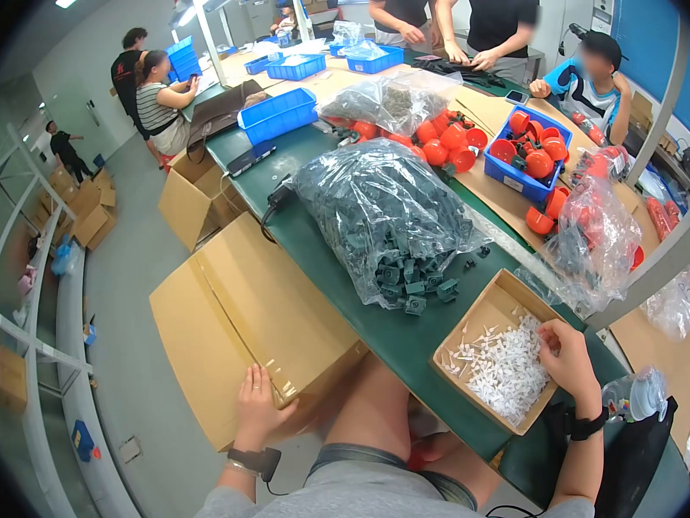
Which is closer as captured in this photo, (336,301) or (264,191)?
(336,301)

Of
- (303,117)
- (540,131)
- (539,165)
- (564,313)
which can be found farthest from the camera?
(303,117)

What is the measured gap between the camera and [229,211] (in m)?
0.81

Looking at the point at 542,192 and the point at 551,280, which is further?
the point at 542,192

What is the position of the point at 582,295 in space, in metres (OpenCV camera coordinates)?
(0.395, 0.060, 0.305)

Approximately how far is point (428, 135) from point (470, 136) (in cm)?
13.8

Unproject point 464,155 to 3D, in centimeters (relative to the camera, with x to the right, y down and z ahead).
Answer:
(27.6, -24.3, 53.8)

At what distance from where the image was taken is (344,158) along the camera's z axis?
0.47 metres

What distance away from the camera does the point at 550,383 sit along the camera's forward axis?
27.5cm

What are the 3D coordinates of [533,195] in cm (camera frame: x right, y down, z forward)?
(42.2, -14.4, 47.4)

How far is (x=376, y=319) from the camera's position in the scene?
1.341 ft

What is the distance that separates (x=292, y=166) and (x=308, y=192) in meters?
0.21

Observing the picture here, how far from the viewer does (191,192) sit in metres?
0.80

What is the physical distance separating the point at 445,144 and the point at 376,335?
0.43m

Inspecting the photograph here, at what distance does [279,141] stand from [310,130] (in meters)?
0.10

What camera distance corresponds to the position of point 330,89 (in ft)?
3.05

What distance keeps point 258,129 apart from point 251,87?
384mm

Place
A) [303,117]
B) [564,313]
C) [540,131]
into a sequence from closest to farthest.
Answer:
[564,313] < [540,131] < [303,117]

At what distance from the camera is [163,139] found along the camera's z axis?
1311 millimetres

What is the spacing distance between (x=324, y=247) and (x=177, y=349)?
1.329 feet

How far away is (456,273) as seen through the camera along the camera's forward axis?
0.43 m

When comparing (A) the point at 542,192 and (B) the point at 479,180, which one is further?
(B) the point at 479,180

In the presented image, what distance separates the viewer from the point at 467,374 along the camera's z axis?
330 millimetres
